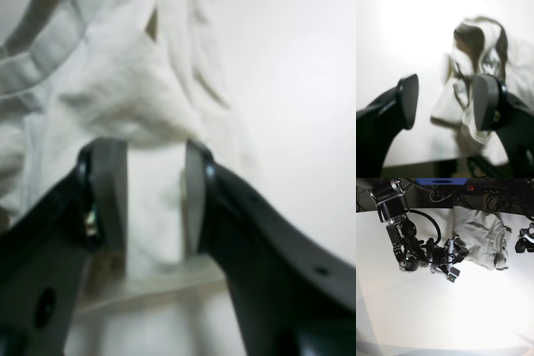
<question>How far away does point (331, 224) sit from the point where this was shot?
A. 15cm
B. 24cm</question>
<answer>A. 15cm</answer>
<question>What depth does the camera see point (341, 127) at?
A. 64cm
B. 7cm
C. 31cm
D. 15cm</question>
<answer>D. 15cm</answer>
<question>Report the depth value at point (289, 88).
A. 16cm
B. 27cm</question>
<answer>A. 16cm</answer>
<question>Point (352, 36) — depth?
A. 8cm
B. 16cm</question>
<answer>B. 16cm</answer>
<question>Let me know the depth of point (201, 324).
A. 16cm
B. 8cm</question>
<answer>A. 16cm</answer>
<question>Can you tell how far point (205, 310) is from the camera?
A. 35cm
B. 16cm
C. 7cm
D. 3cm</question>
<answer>B. 16cm</answer>
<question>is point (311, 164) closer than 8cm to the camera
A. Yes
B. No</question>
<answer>B. No</answer>
